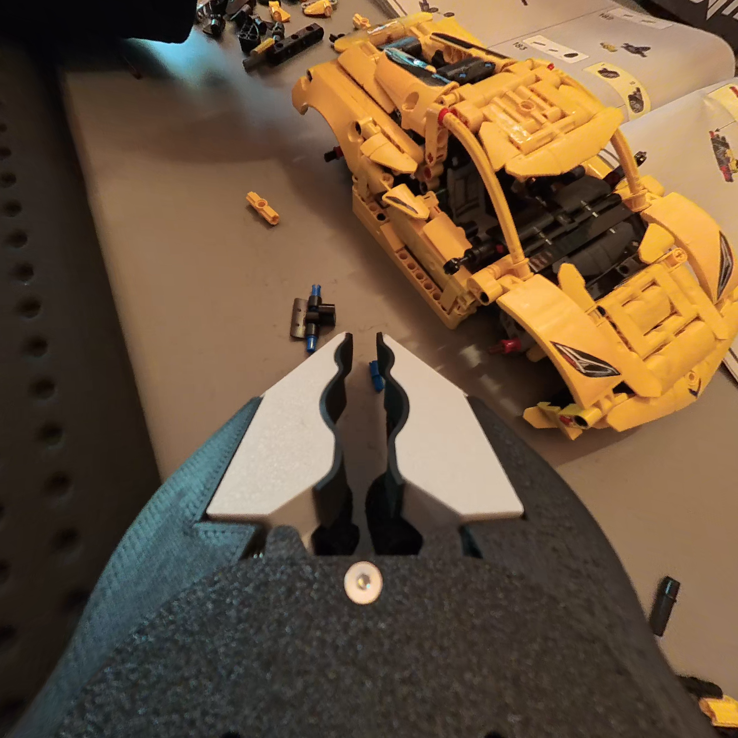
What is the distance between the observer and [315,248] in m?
0.189

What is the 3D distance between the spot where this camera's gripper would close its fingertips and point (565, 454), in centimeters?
11.6

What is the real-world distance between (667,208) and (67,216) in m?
0.312

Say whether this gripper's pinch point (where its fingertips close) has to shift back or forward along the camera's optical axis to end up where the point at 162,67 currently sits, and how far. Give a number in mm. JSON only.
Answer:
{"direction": "forward", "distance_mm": 82}

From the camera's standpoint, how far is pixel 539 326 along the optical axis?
0.123 m

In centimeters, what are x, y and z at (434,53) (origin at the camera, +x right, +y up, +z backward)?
(3.7, 17.7, -17.4)

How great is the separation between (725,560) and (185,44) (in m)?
0.474

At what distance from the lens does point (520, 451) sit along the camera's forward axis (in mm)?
77

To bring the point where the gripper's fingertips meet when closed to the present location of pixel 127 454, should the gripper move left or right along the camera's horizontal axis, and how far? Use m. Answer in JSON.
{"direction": "left", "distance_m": 0.104}

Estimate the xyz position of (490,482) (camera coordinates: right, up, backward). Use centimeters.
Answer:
(2.7, -2.6, -7.0)

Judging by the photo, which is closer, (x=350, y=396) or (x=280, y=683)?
(x=280, y=683)

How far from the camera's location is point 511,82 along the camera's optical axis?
0.143 meters

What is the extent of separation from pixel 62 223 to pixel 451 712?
24.8cm

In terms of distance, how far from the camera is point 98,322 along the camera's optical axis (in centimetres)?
15.4

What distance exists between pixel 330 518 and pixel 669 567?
16.9 centimetres

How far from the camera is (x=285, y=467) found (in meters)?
0.073

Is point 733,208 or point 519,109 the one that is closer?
point 519,109

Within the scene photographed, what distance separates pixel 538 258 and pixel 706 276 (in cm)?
8.1

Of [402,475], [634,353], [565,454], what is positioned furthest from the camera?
[565,454]

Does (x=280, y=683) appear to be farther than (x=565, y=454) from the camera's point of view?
No

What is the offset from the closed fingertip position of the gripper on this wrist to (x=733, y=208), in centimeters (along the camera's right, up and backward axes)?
(23.4, 8.8, -4.6)

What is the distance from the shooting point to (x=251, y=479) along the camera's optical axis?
7.1 cm

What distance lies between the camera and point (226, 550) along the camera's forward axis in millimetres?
58

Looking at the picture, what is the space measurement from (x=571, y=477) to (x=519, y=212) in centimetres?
13.4

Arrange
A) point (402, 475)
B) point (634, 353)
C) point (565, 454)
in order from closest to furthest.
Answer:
point (402, 475) → point (634, 353) → point (565, 454)

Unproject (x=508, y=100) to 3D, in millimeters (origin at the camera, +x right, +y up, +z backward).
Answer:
(63, 122, -140)

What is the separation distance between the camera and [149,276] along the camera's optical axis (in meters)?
0.177
